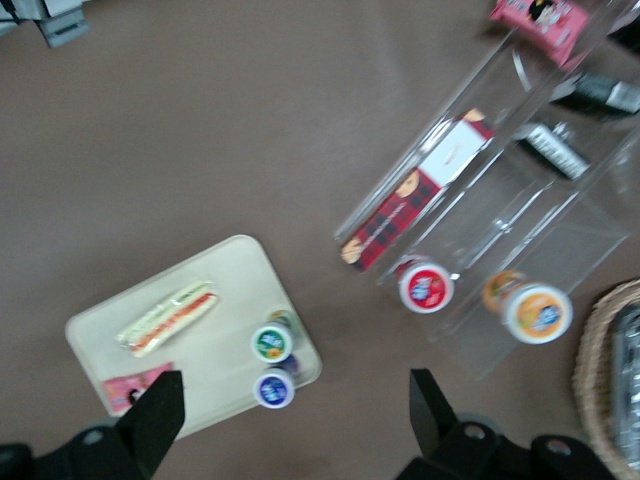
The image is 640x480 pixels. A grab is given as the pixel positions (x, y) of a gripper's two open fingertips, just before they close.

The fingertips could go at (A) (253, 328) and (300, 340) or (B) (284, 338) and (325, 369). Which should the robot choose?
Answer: A

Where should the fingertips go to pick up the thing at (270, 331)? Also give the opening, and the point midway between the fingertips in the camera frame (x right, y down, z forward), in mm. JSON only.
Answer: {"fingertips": [[254, 322], [299, 349]], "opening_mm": 78, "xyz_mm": [-71, 143, 577]}

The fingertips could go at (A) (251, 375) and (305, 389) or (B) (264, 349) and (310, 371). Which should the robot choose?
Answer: A

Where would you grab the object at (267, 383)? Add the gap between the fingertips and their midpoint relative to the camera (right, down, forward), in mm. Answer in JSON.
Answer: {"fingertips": [[255, 370], [301, 391]], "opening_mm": 77, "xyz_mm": [-71, 214, 585]}

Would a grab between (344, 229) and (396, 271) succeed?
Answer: No

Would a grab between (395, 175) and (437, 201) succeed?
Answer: Yes

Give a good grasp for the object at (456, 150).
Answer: [[392, 175], [432, 210]]

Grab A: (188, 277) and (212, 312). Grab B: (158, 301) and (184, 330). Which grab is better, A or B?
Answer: B

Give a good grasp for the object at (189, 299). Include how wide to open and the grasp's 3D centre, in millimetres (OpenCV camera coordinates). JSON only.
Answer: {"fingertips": [[157, 299], [183, 333]], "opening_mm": 70, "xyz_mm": [-247, 122, 617]}

